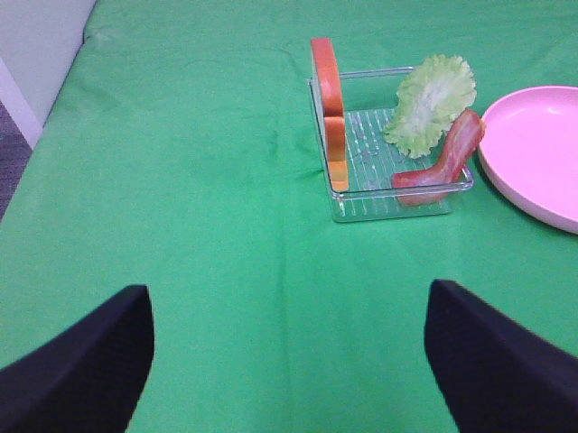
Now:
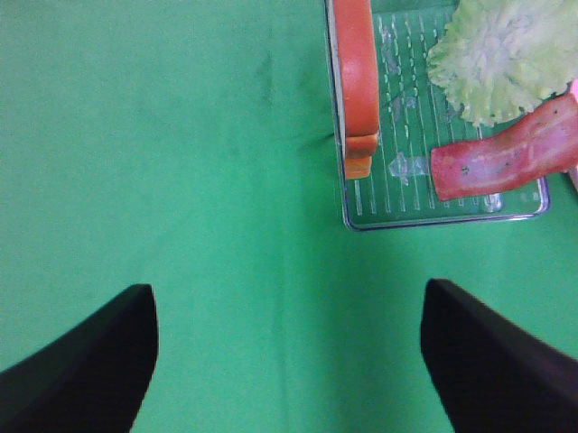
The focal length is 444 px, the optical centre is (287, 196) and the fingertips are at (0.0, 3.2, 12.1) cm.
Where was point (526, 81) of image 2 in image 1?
[442, 117]
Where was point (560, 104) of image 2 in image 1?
[462, 116]
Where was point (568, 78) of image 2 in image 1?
[465, 107]
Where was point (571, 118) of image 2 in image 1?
[469, 119]
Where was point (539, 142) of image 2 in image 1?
[457, 145]
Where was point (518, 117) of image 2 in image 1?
[442, 137]
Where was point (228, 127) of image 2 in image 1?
[246, 169]
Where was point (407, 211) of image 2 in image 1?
[379, 214]
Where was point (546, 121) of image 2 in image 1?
[458, 129]
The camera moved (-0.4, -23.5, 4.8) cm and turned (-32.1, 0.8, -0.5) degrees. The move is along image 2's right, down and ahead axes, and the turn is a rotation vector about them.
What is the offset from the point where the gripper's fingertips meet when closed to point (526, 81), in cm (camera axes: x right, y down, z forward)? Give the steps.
Match in image 1: (442, 117)
Lens distortion: small
Corrected for the turn = (442, 117) rotated by (32.1, -0.8, 0.5) degrees = (486, -203)
Shift in y = -203 - 81 = -284 px
Pixels from centre = -203 - 196 = -399 px
Depth = (focal length * move down - pixels from centre * move ahead) / shift = (444 * (-23.5) - (-399) * 4.8) / (-284) = (-10434 - (-1915.2)) / (-284) = -8518.8 / (-284) = 30.0 cm
Right of the camera ≈ 16.0 cm
Down from the camera ≈ -7.7 cm
Offset = (right, down, depth) - fingertips = (16.0, -7.7, 30.0) - (0.0, 3.2, 12.1) = (16.0, -10.9, 17.9) cm
Between the fingers? no
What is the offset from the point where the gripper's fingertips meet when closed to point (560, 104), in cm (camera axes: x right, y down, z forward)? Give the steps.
Match in image 1: (462, 116)
Lens distortion: small
Corrected for the turn = (462, 116) rotated by (32.1, -0.8, 0.5) degrees = (513, -204)
Shift in y = -204 - 104 = -308 px
Pixels from centre = -204 - 196 = -400 px
Depth = (focal length * move down - pixels from centre * move ahead) / shift = (444 * (-23.5) - (-400) * 4.8) / (-308) = (-10434 - (-1920)) / (-308) = -8514 / (-308) = 27.6 cm
Right of the camera ≈ 16.8 cm
Down from the camera ≈ -5.7 cm
Offset = (right, down, depth) - fingertips = (16.8, -5.7, 27.6) - (0.0, 3.2, 12.1) = (16.8, -8.9, 15.5) cm
Between the fingers? no
